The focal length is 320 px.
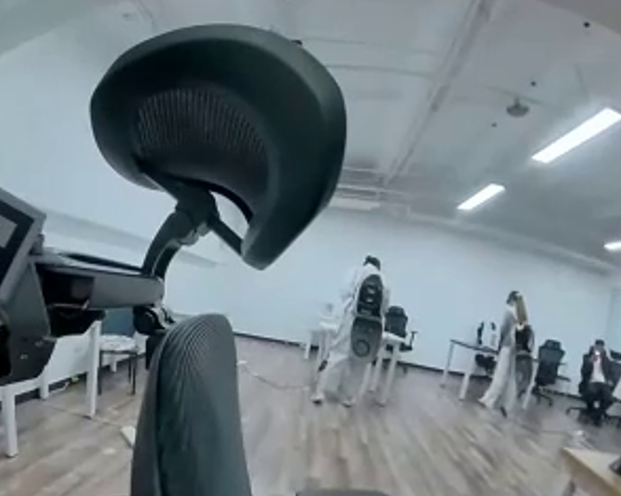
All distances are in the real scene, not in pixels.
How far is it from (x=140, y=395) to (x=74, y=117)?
224.6 centimetres

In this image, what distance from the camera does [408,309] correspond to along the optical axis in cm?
577.7

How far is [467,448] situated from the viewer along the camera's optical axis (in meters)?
2.464

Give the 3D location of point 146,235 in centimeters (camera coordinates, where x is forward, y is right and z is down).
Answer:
(313.9, -169.4, -20.7)

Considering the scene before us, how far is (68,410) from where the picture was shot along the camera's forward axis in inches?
59.11

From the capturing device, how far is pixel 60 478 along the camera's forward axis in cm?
86.1

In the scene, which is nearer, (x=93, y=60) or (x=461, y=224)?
(x=93, y=60)

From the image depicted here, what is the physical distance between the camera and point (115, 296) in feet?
0.677

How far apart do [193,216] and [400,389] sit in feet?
14.595

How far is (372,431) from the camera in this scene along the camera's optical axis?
97.21 inches

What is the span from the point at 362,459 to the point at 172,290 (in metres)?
3.013

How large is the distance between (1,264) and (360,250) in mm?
5897

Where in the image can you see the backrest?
(186,475)

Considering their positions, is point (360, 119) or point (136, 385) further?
point (360, 119)

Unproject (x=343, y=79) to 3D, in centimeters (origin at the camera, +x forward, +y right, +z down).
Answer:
(344.6, 41.1, -173.3)

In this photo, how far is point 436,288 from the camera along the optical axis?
5.789 metres

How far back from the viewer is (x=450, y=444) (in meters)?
2.511
